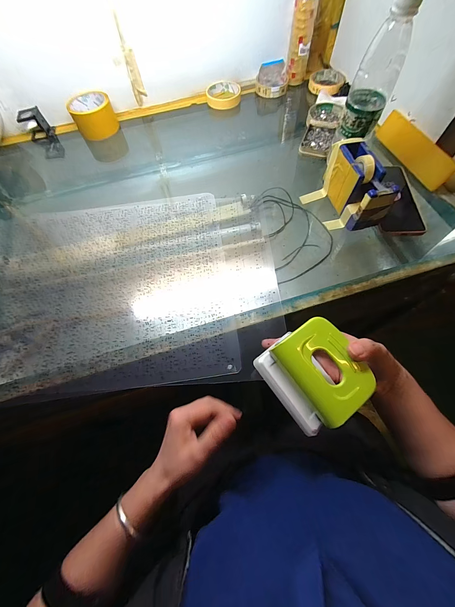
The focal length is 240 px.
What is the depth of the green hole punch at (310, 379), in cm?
25.7
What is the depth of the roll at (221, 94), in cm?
62.3
